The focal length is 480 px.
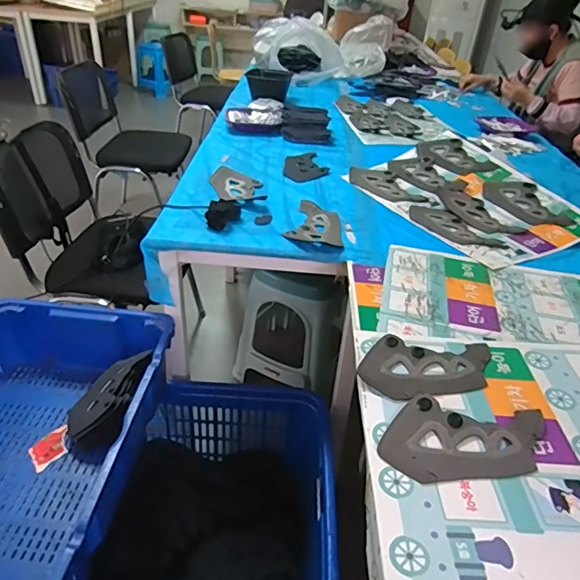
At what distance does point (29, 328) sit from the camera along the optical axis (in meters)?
1.15

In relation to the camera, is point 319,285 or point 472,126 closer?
point 319,285

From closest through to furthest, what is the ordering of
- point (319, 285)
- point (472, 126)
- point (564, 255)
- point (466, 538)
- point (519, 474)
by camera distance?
point (466, 538)
point (519, 474)
point (564, 255)
point (319, 285)
point (472, 126)

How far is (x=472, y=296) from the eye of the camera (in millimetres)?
894

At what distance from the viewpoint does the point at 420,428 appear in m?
0.62

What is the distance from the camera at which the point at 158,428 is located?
1.25 meters

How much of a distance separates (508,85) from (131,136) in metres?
1.90

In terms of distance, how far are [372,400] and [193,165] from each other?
93.4 cm

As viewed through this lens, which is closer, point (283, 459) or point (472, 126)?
point (283, 459)

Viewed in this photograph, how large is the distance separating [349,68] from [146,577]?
2.56 metres

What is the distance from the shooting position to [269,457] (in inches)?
49.97

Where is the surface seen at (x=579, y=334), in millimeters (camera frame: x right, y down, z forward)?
(499, 77, 821)

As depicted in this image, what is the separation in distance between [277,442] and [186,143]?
70.03 inches

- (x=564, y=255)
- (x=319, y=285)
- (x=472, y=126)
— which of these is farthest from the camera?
(x=472, y=126)

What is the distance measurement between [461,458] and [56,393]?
91.2 cm

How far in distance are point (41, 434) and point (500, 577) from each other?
91.6cm

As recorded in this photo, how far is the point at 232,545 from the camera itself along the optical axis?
1047 millimetres

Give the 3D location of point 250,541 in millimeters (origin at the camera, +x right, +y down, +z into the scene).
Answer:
(-91, 577, 1095)

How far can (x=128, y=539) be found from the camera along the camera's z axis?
0.96 meters

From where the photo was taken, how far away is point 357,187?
1.29 meters

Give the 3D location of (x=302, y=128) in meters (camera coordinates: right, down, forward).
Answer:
(0.042, -0.561, 1.658)

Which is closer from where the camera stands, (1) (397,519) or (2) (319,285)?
(1) (397,519)

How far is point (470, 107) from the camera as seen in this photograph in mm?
2185
